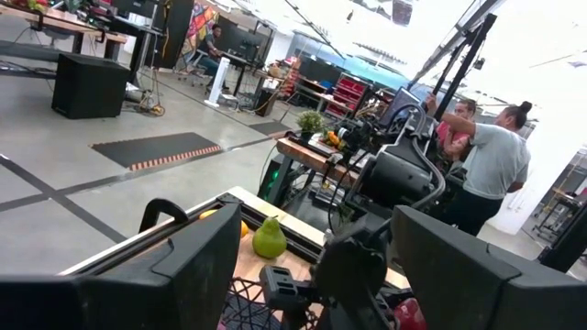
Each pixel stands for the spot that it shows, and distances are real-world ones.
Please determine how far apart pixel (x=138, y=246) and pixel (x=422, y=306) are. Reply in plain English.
Roughly 0.595 m in a straight line.
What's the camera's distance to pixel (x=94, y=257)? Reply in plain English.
It's roughly 0.502 m from the lens.
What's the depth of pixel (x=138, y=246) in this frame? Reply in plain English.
Around 0.564 m.
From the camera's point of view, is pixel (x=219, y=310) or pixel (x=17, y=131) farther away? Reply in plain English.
Farther: pixel (x=17, y=131)
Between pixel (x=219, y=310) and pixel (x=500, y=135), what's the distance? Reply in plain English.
Approximately 2.430 m.
